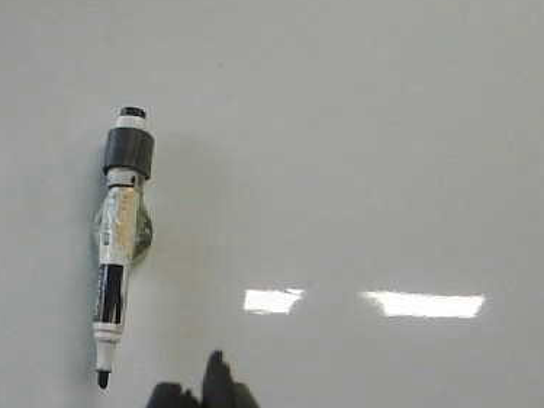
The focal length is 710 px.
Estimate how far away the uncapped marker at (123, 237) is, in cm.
33.2
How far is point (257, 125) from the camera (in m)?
0.38
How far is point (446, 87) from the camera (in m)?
0.39
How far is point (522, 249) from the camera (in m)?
0.37
